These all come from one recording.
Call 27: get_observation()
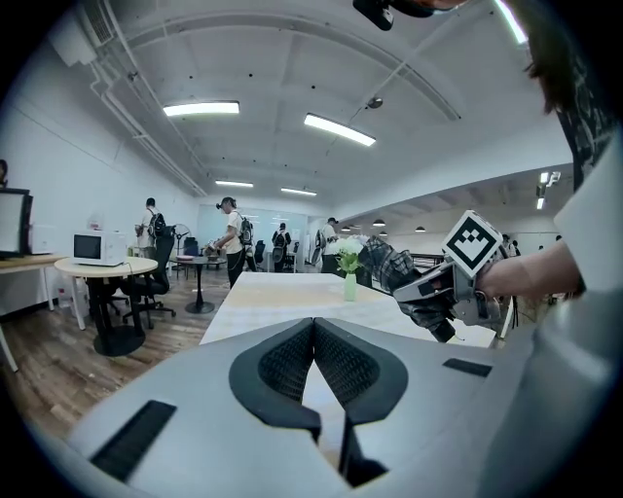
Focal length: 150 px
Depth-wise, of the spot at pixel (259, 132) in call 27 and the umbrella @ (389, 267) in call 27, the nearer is the umbrella @ (389, 267) in call 27.
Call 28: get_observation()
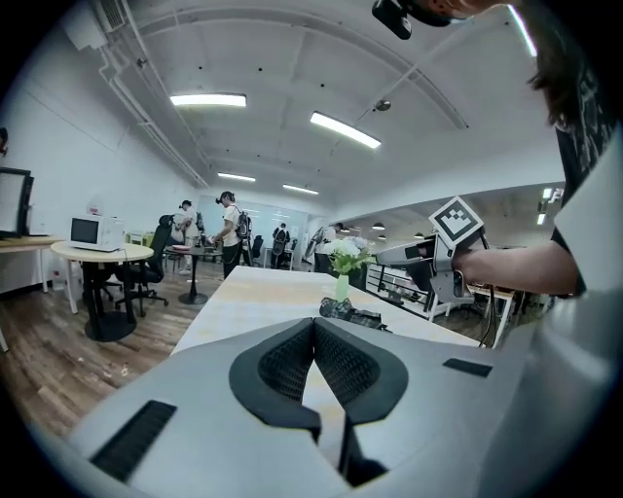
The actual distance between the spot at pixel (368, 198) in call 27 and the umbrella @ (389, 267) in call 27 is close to 17 ft.
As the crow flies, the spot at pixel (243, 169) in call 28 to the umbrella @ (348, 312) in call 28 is 23 ft.
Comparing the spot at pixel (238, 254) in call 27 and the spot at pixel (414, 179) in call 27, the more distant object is the spot at pixel (414, 179) in call 27.
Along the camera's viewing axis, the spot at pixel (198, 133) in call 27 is 10 ft out.
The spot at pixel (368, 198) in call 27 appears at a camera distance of 15 ft.
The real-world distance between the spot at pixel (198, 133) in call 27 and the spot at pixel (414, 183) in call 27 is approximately 20 ft.
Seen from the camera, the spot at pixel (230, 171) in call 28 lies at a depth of 19 ft.
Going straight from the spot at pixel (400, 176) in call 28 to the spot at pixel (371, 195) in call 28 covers 4 ft.
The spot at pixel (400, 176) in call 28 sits 11 ft from the camera.
